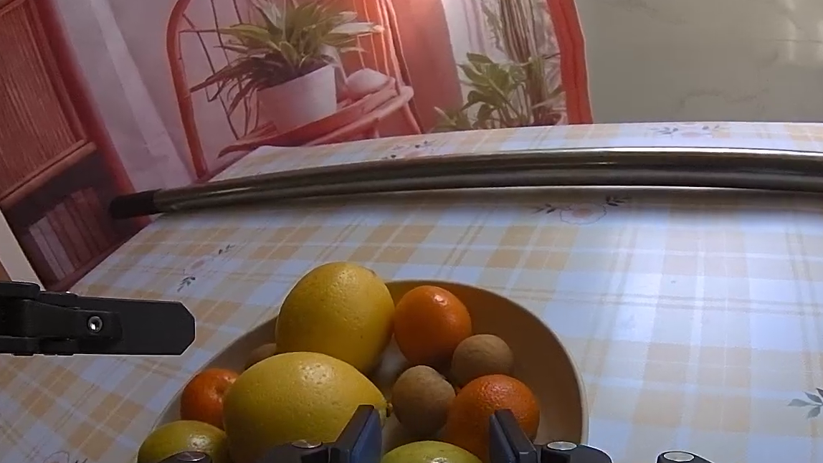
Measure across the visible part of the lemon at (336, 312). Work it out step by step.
Physical span ~ 5.1 cm
Opposite edges: (285, 300), (391, 325)
Apparent span = sqrt((391 - 285)**2 + (325 - 300)**2) = 109 px
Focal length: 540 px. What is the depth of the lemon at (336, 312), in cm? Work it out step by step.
Depth = focal length * physical span / apparent span = 540 * 5.1 / 109 = 25.3 cm
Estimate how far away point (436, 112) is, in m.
1.011
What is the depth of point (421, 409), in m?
0.209
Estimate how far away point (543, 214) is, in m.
0.358
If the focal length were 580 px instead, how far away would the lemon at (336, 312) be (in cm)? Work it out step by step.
Depth = focal length * physical span / apparent span = 580 * 5.1 / 109 = 27.1 cm
